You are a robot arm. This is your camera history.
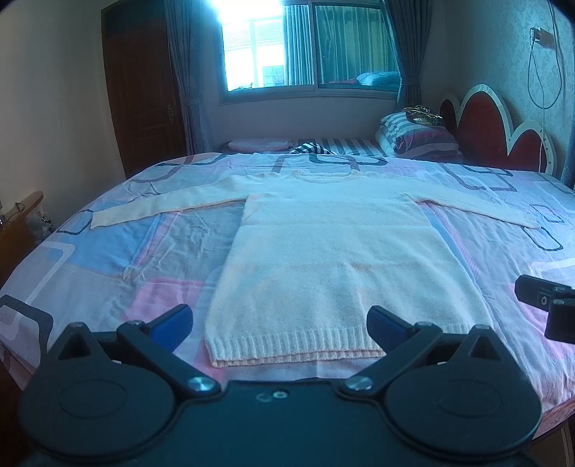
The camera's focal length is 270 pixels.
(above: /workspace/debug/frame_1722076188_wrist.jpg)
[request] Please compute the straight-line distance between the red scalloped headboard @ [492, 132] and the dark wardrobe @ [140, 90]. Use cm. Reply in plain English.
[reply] ~290cm
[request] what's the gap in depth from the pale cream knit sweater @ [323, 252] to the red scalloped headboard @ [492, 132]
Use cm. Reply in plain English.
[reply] Roughly 79cm.
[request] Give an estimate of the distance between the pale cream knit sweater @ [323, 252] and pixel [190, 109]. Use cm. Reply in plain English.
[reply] ~216cm
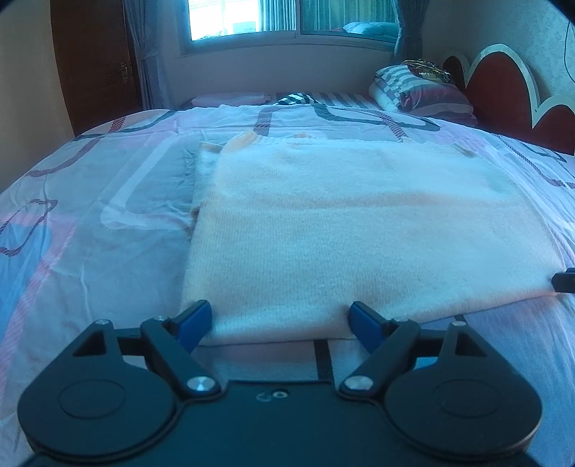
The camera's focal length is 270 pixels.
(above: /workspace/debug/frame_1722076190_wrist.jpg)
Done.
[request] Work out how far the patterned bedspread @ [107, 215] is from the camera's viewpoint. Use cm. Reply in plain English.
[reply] 23cm.
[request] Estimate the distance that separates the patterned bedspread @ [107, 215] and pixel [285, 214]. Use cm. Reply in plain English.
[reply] 18cm or so.
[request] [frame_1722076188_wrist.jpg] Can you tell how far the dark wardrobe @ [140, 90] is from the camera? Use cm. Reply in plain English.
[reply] Roughly 199cm from the viewpoint.
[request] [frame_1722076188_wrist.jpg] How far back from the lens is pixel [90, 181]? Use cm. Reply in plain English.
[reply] Approximately 207cm.
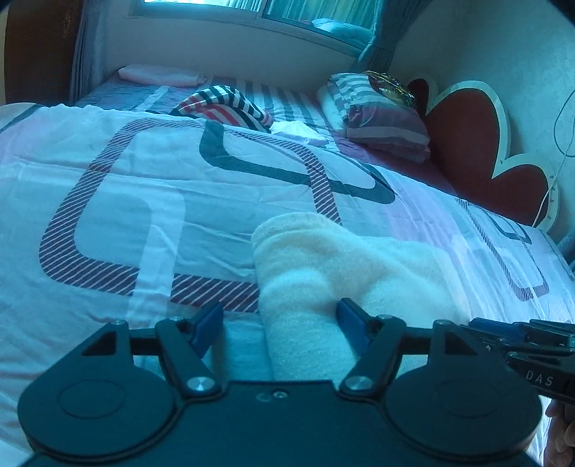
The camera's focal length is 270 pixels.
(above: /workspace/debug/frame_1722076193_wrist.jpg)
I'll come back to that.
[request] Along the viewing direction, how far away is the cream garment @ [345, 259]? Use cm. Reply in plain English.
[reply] Somewhere near 17cm.
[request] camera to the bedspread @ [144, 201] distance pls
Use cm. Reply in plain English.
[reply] 20cm.
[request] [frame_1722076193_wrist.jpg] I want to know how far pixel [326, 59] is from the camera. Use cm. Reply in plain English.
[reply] About 144cm.
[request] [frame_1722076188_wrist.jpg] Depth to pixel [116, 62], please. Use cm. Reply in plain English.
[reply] About 182cm.
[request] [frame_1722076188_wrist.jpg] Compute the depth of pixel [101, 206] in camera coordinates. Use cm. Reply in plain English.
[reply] 58cm.
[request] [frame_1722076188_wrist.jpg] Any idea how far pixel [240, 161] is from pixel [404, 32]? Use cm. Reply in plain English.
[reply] I'd say 198cm.
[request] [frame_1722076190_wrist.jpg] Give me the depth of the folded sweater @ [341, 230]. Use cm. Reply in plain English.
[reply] 20cm, roughly.
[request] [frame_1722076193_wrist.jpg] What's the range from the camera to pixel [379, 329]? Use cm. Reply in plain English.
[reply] Somewhere near 10cm.
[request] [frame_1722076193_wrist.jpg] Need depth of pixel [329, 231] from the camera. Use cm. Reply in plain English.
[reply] Looks like 18cm.
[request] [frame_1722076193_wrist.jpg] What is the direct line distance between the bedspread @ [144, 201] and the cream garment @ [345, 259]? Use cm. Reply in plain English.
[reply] That's roughly 16cm.
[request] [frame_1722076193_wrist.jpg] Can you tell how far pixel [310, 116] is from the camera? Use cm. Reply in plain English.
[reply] It's roughly 126cm from the lens.
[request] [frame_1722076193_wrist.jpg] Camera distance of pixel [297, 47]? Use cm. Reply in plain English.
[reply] Pixel [297, 47] sits about 137cm away.
